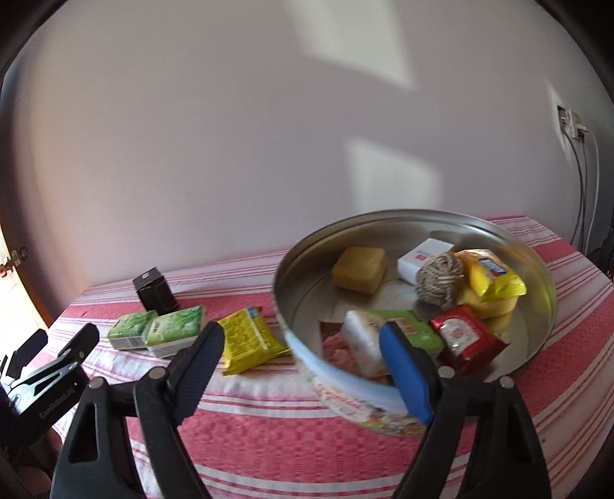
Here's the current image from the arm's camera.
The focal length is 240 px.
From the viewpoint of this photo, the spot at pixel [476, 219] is 23.1 cm away.
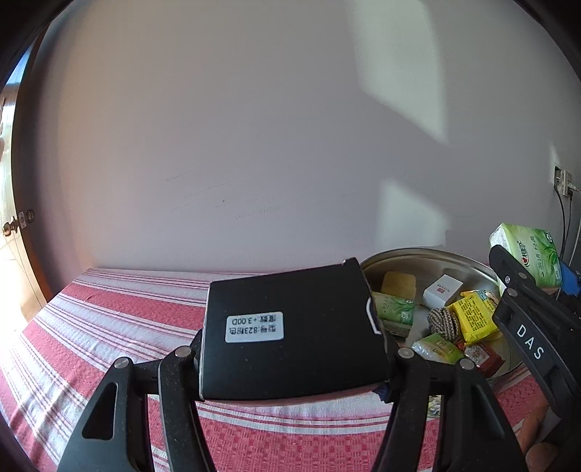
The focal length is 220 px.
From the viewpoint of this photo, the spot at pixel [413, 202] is 35.5 cm away.
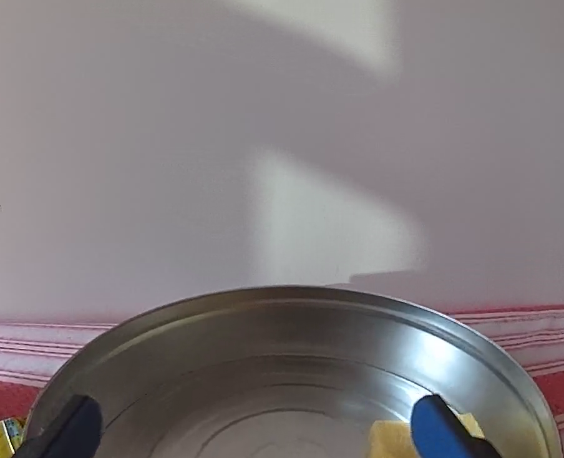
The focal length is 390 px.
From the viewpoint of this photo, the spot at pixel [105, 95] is 31.8 cm away.
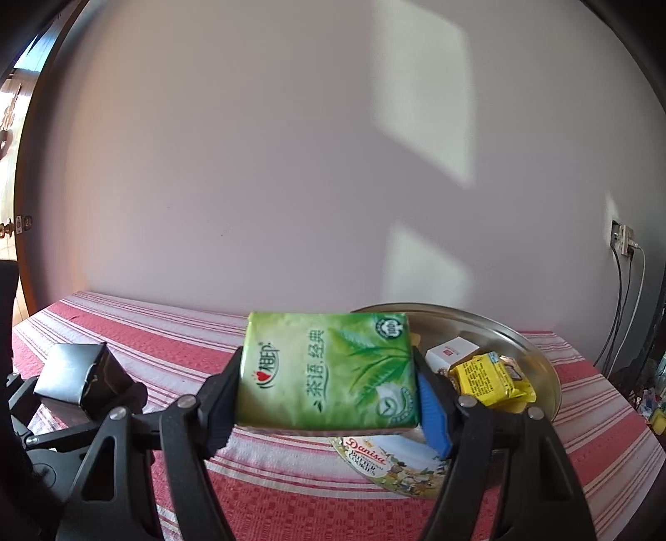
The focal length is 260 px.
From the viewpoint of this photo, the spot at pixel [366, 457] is 15.4 cm away.
